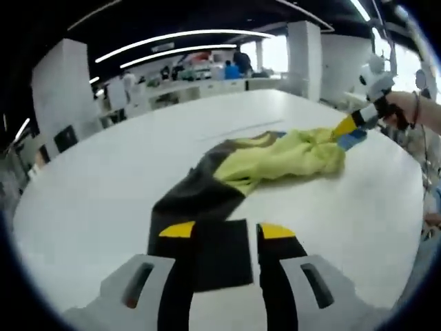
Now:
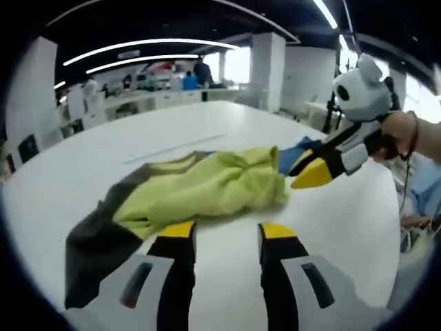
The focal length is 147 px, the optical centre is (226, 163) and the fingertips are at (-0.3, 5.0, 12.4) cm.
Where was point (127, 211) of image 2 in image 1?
[229, 172]
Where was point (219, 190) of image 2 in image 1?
[302, 157]
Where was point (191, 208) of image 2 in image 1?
[284, 168]
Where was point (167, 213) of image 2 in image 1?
[268, 172]
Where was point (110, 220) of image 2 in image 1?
[213, 181]
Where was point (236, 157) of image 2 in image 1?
[309, 135]
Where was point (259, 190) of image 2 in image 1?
[327, 160]
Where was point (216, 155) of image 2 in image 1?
[294, 132]
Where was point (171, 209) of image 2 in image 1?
[271, 169]
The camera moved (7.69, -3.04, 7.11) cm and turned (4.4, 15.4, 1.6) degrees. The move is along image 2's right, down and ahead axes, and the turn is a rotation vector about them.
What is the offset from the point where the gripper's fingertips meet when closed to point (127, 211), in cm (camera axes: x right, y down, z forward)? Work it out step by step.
Match in image 1: (229, 172)
Lens distortion: too large to triangulate
Depth ~ 16.6 cm
Right of the camera ~ -14.0 cm
Down from the camera ~ 6.8 cm
From the fingertips = (right, down, depth) - fingertips = (-14.0, 6.8, 16.6) - (-0.3, 5.0, 12.4) = (-13.7, 1.8, 4.2) cm
Between the fingers? no
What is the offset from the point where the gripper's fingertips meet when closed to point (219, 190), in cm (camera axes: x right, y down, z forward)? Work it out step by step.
Match in image 1: (302, 157)
Lens distortion: too large to triangulate
Depth ~ 19.6 cm
Right of the camera = (x - centre x) * depth / focal length = (219 - 226) * 19.6 / 147 = -0.9 cm
Down from the camera = (y - centre y) * depth / focal length = (190 - 163) * 19.6 / 147 = 3.6 cm
From the fingertips = (right, down, depth) - fingertips = (-0.9, 3.6, 19.6) - (-0.3, 5.0, 12.4) = (-0.6, -1.4, 7.2) cm
Between the fingers? no
